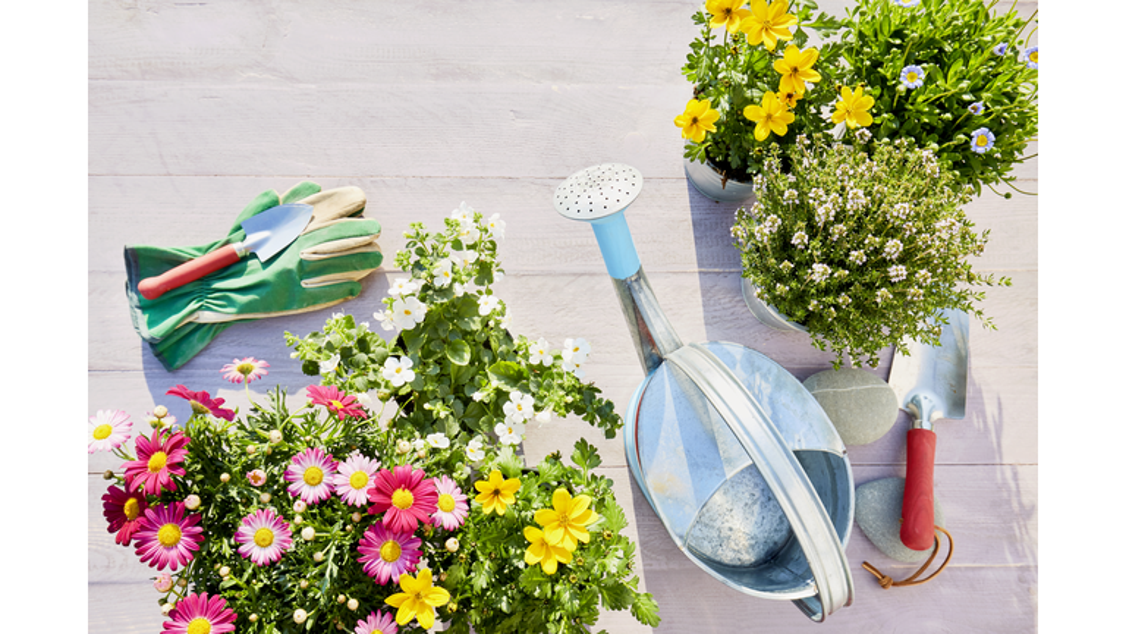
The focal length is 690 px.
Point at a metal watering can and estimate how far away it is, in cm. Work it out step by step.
Pixel: (722, 436)
Edge pixels: (572, 176), (827, 612)
Apparent size = √((827 - 572)² + (612 - 176)²) = 505 px
True size ≈ 41.1 cm
Distance from the camera = focal length × true size / apparent size = 690 × 41.1 / 505 = 56.2 cm
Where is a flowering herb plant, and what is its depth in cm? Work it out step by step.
Pixel: (861, 244)
Edge pixels: (741, 209), (1007, 285)
Apparent size = √((1007 - 741)² + (285 - 209)²) = 277 px
True size ≈ 21.9 cm
Distance from the camera = focal length × true size / apparent size = 690 × 21.9 / 277 = 54.6 cm
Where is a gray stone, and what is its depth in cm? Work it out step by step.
Pixel: (855, 404)
Edge pixels: (811, 376), (890, 427)
Apparent size = √((890 - 811)² + (427 - 376)²) = 94 px
True size ≈ 9.2 cm
Distance from the camera = focal length × true size / apparent size = 690 × 9.2 / 94 = 67.5 cm
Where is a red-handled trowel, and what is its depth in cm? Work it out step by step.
Pixel: (928, 404)
Edge pixels: (911, 548), (943, 313)
Apparent size = √((943 - 911)² + (548 - 313)²) = 237 px
True size ≈ 23.3 cm
Distance from the camera = focal length × true size / apparent size = 690 × 23.3 / 237 = 67.8 cm
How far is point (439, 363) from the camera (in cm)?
56.3
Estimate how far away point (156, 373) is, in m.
0.69
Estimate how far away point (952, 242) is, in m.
0.53
